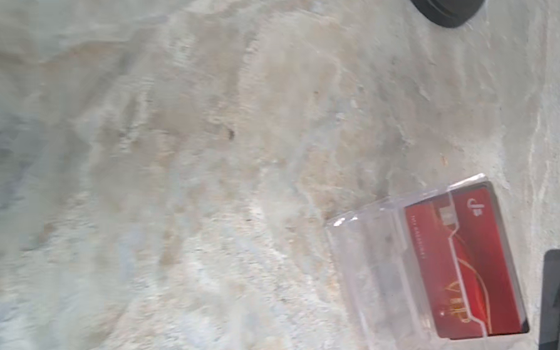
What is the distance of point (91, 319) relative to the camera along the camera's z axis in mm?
189

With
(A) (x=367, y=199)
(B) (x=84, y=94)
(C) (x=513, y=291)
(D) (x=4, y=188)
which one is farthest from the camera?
(A) (x=367, y=199)

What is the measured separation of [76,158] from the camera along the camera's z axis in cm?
20.0

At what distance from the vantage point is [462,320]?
24.6 centimetres

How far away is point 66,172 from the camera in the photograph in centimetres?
19.7

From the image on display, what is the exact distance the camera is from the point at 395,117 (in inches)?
12.01

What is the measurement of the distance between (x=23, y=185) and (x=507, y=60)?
402mm

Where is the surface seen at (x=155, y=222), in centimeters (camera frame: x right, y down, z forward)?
(-5.8, 2.3, 21.0)

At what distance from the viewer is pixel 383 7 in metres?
0.318

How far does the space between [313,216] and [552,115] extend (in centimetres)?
33.8

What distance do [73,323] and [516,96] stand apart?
1.328 feet

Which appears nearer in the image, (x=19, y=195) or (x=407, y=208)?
(x=19, y=195)

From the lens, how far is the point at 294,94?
26.3 centimetres

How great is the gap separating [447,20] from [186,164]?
0.815 ft

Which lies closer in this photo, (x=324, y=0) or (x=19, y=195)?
(x=19, y=195)

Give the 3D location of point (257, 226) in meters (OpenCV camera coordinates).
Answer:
(-0.011, 0.028, 0.235)

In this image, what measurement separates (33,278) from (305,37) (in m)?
0.191

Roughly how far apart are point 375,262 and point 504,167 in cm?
18.7

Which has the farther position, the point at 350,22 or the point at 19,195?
the point at 350,22

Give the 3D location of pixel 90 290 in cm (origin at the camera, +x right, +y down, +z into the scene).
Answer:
(-8.0, 4.8, 19.1)

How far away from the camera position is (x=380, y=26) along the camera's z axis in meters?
0.314

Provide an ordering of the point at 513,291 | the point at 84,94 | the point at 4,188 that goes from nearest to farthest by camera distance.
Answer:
the point at 4,188, the point at 84,94, the point at 513,291

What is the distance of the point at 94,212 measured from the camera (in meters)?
0.199
